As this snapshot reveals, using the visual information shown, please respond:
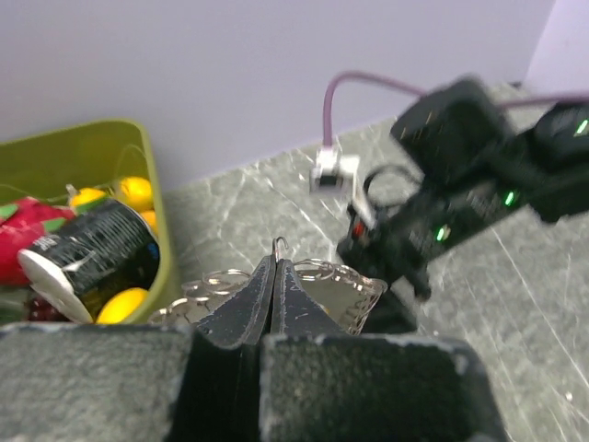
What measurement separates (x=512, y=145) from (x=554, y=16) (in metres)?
0.773

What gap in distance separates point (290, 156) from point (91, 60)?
36.9 cm

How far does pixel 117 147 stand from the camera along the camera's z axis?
55.4 cm

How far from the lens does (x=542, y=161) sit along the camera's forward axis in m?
0.257

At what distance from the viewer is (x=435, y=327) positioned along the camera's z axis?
44.8 cm

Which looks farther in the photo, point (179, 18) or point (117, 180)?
point (117, 180)

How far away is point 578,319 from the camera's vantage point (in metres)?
0.442

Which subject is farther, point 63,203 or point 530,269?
point 63,203

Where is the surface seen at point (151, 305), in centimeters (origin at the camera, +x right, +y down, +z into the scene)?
(-12.1, 7.0, 30.6)

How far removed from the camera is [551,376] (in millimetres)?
397

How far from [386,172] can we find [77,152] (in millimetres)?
516

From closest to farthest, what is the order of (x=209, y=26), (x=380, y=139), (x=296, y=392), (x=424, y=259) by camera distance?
(x=296, y=392)
(x=424, y=259)
(x=209, y=26)
(x=380, y=139)

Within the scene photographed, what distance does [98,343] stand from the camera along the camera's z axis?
0.108ft

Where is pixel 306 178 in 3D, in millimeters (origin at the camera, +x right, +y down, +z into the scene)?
(25, -84, 673)

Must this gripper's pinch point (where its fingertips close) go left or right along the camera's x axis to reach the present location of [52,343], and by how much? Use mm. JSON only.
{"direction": "left", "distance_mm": 16}

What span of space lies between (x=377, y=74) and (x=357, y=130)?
0.387 ft

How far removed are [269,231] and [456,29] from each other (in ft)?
1.853

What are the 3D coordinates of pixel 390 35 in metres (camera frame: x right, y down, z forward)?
(0.182, -0.351, 0.668)

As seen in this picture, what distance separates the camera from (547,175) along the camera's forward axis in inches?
9.88

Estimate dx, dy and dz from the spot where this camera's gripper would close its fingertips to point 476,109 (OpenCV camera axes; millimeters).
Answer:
(133, -97, 99)

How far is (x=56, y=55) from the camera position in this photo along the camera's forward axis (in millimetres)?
477

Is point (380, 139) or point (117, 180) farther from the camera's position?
point (380, 139)

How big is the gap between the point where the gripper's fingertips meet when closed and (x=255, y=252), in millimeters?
409

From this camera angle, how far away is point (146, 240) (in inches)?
15.43

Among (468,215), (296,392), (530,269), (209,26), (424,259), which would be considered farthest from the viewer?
(209,26)

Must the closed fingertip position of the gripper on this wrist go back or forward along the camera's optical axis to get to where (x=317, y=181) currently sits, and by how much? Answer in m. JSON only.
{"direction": "forward", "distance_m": 0.170}

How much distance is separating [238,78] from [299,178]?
202 millimetres
